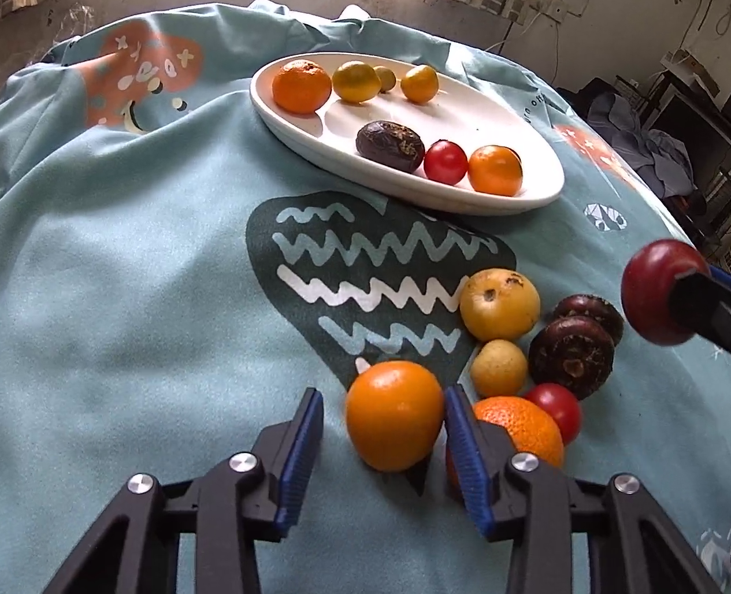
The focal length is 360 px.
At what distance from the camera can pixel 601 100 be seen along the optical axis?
851mm

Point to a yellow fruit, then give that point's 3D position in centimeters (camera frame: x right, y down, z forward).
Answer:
(499,304), at (5.9, 0.3, 14.8)

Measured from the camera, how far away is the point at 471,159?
21.0 cm

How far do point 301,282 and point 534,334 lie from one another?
123 mm

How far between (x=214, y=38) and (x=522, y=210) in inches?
12.32

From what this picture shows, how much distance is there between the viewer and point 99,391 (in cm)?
10.5

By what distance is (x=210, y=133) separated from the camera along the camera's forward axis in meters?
0.206

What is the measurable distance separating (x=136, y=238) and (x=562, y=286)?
0.237m

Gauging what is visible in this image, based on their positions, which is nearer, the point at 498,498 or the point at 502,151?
the point at 498,498

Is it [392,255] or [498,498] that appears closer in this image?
[498,498]

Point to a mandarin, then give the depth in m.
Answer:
[521,430], 0.104 m

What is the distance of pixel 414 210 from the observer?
0.185m

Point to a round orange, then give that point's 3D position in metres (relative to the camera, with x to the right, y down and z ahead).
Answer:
(395, 414), at (0.009, 0.036, 0.104)

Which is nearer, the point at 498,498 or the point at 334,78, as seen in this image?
the point at 498,498

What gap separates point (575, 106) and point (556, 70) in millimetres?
198

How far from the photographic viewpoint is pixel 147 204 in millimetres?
163

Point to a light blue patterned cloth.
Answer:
[93,297]

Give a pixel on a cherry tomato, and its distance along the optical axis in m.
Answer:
[560, 404], 0.130 m

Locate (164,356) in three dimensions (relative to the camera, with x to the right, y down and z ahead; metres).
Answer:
(-0.079, 0.023, 0.122)

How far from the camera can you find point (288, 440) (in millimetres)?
88

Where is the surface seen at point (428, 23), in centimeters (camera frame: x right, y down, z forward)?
(18.6, -86.5, 86.3)

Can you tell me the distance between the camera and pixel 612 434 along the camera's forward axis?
15.1cm
